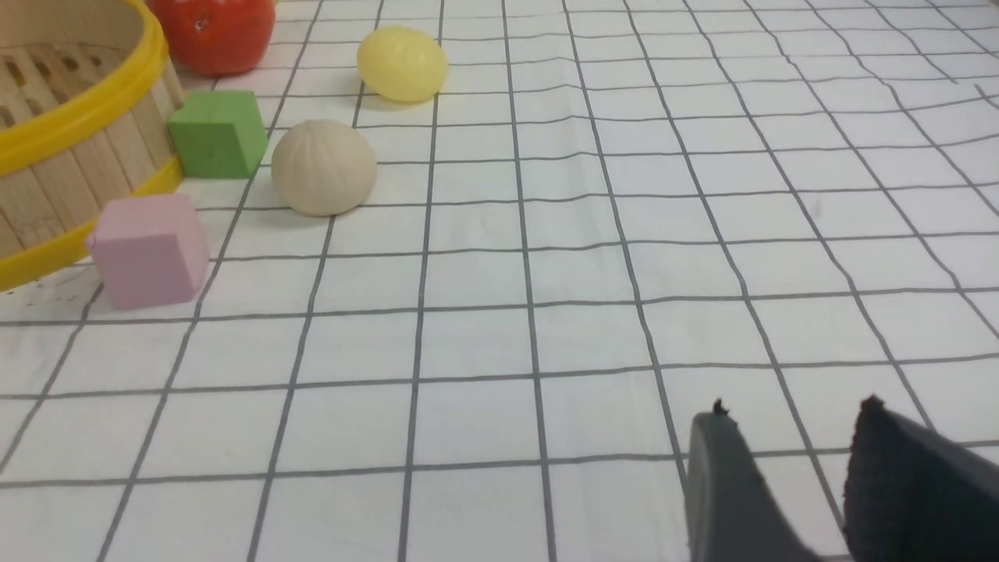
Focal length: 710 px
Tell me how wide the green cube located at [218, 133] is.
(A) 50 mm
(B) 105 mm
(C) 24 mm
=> (A)
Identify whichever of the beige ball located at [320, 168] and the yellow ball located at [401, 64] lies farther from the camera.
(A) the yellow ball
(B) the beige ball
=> (A)
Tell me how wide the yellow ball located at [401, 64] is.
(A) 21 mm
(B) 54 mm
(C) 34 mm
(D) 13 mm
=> (B)
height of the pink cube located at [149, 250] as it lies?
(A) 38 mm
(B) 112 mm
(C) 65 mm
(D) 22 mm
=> (A)
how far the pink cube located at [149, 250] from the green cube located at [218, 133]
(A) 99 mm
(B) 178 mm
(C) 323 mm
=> (A)
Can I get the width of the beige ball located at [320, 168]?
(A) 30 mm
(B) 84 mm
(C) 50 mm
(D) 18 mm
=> (C)
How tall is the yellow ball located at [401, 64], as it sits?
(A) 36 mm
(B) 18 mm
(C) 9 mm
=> (A)
